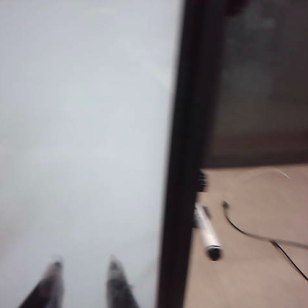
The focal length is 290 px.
<question>Determine if the pen at pixel (206, 234) is positioned left of the end effector.
1) Yes
2) No</question>
<answer>2)</answer>
<question>Along the approach direction, how far is the pen at pixel (206, 234) past the fingertips?
1) 16.8 centimeters
2) 10.3 centimeters
3) 27.4 centimeters</question>
<answer>1)</answer>
